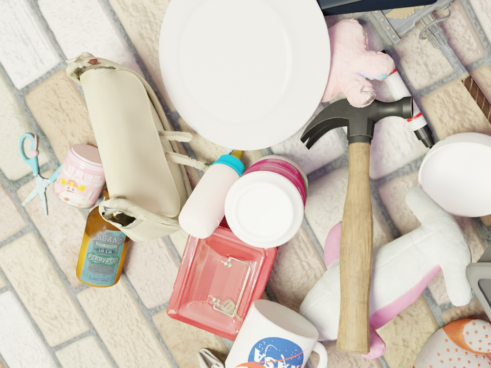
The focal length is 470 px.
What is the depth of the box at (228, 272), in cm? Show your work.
Opposite edges: (225, 218), (185, 322)
Real span ≈ 15.8 cm
Span in pixels = √((225 − 185)² + (322 − 218)²) = 111 px
Depth = focal length × real span / span in pixels = 470 × 15.8 / 111 = 66.9 cm
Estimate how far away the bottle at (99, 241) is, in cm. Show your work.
Opposite edges: (98, 206), (82, 282)
Real span ≈ 11.7 cm
Span in pixels = √((98 − 82)² + (282 − 206)²) = 78 px
Depth = focal length × real span / span in pixels = 470 × 11.7 / 78 = 70.5 cm
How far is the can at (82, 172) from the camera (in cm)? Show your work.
Opposite edges: (79, 143), (79, 208)
Real span ≈ 9.5 cm
Span in pixels = 208 − 143 = 65 px
Depth = focal length × real span / span in pixels = 470 × 9.5 / 65 = 68.7 cm
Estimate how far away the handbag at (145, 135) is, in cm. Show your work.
Opposite edges: (102, 58), (145, 242)
Real span ≈ 24.6 cm
Span in pixels = √((145 − 102)² + (242 − 58)²) = 189 px
Depth = focal length × real span / span in pixels = 470 × 24.6 / 189 = 61.2 cm
